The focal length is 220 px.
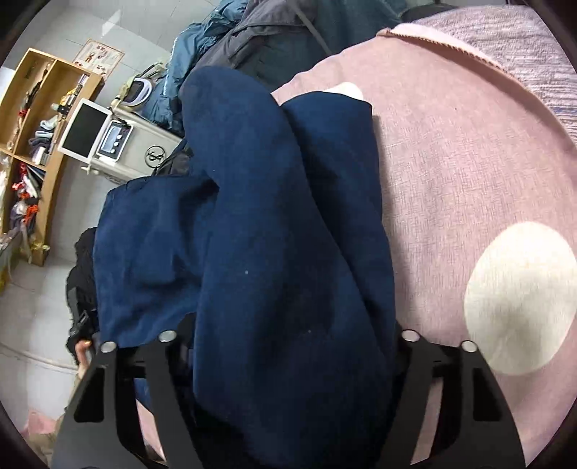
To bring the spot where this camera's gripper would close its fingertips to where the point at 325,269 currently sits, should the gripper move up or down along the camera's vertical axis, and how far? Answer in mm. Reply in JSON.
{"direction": "up", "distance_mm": 25}

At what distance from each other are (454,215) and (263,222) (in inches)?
3.72

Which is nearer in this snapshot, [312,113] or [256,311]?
[256,311]

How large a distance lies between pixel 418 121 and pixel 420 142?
0.68 inches

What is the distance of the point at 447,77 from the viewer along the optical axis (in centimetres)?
9.5

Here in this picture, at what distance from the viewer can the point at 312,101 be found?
0.366 feet

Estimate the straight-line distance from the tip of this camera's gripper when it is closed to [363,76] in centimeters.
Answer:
19.1

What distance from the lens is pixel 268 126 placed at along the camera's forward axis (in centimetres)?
8.9

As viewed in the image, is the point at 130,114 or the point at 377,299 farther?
the point at 130,114

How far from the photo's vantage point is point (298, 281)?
0.07m

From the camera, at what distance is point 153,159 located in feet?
3.53

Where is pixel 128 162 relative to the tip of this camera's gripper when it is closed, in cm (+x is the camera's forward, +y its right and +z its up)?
(84.2, -90.8, 45.2)

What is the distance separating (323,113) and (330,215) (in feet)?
0.20

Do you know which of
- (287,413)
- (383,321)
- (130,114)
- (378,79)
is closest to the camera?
(287,413)

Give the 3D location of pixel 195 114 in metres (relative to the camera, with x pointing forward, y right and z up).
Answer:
(0.107, -0.054, 0.070)

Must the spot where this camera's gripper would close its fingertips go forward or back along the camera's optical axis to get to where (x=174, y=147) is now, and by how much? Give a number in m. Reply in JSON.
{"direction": "forward", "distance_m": 1.020}

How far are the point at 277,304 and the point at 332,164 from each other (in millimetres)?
66

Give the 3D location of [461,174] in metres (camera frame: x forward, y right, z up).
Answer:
(0.089, 0.093, 0.033)

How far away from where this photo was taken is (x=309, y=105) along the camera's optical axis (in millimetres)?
110

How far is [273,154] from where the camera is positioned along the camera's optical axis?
3.36 inches

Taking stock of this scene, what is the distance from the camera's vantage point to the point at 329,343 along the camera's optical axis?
0.210 feet

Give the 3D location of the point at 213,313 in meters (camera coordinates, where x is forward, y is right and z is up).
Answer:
(0.066, -0.024, -0.025)

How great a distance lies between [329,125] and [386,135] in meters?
0.05

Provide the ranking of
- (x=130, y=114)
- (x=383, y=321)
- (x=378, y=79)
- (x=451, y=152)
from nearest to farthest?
(x=383, y=321)
(x=451, y=152)
(x=378, y=79)
(x=130, y=114)

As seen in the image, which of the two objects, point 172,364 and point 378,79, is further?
point 378,79

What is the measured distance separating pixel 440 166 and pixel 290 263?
3.96 inches

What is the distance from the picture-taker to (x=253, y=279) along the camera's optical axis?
0.222 feet
